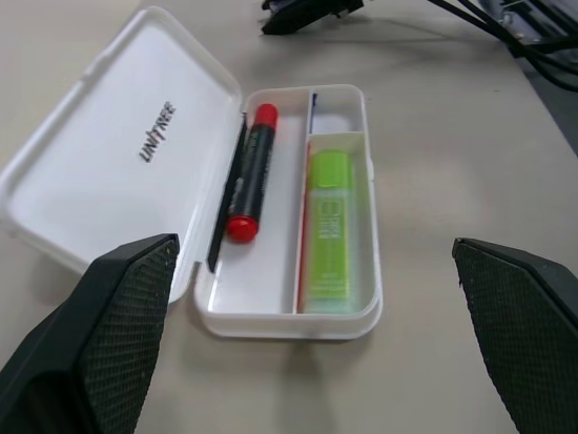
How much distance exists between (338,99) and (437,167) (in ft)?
0.330

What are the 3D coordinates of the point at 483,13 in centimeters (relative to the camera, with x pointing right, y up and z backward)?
(16.5, 17.4, -35.0)

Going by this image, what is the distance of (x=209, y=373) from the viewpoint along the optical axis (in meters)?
0.183

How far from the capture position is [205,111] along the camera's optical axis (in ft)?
0.880

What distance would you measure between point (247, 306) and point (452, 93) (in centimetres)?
22.5

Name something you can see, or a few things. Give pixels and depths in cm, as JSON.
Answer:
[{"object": "red marker", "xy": [252, 170], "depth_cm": 24.7}, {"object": "stubby light-green marker", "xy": [329, 229], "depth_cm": 21.9}]

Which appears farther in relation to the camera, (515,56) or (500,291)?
(515,56)

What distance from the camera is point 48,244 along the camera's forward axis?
0.156 meters

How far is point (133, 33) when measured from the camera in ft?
0.775

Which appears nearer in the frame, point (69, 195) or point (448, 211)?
point (69, 195)

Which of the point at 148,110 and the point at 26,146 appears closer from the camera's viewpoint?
the point at 26,146

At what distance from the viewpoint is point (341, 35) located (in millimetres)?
405

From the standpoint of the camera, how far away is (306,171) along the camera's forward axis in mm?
253

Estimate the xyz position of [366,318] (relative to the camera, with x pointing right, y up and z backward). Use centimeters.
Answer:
(3.4, -4.5, -18.2)

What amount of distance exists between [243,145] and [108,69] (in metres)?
0.093

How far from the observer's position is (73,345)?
0.192 feet

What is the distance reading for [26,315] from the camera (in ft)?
0.732

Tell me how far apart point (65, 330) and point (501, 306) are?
7.8 cm
